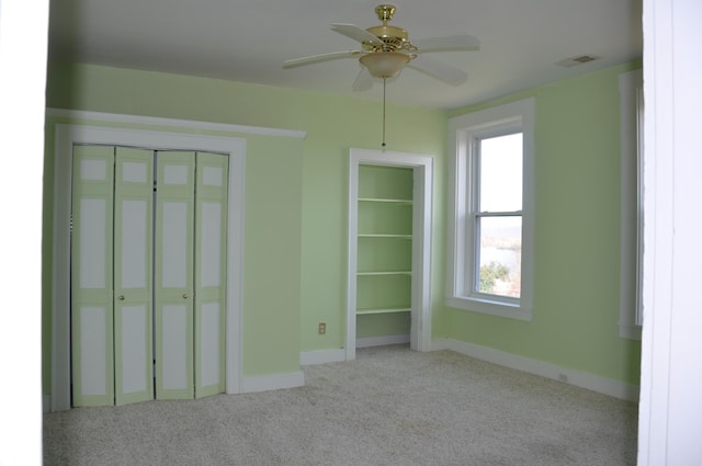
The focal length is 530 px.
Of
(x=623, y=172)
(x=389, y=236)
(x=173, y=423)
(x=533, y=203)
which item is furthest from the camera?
(x=389, y=236)

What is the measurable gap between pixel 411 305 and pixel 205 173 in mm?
3067

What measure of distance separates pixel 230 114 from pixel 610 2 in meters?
3.32

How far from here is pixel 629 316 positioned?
4.26m

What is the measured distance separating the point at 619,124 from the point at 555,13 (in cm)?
145

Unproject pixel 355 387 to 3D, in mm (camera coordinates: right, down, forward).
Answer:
(42, 1329, 4570)

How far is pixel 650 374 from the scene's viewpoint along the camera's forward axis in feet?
2.51

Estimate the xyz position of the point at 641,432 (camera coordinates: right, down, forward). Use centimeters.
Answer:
(42, 29, 78)

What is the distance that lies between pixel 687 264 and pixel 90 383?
413cm

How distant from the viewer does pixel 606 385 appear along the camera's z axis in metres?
4.42

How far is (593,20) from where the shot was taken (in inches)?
136

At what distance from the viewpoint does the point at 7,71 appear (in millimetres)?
556

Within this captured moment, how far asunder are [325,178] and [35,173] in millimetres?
5004

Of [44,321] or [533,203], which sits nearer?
[44,321]

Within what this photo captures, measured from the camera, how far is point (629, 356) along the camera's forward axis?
14.0 feet

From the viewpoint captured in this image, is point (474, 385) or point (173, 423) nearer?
point (173, 423)

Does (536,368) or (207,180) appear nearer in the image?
(207,180)

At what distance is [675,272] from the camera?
74 centimetres

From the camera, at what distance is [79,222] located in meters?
3.90

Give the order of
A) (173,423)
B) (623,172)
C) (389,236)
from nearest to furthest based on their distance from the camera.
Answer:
(173,423)
(623,172)
(389,236)

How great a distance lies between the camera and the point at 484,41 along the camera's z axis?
3908mm

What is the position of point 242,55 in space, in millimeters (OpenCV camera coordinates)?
(-880, -1447, 4332)

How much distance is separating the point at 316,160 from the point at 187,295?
80.2 inches
